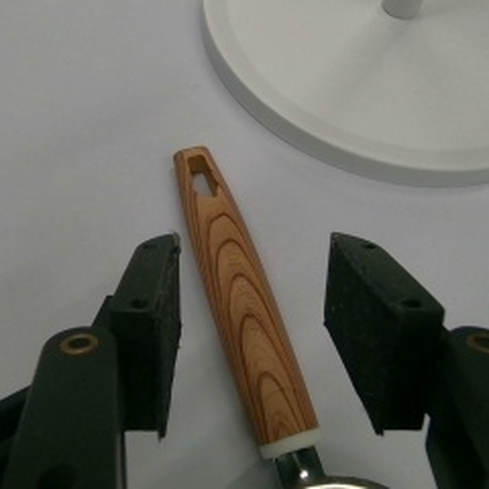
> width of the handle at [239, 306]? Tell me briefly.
Around 2cm, I'd say.
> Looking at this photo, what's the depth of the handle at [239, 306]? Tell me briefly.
Looks like 15cm.
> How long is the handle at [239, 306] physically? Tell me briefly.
Best guess, 12cm.
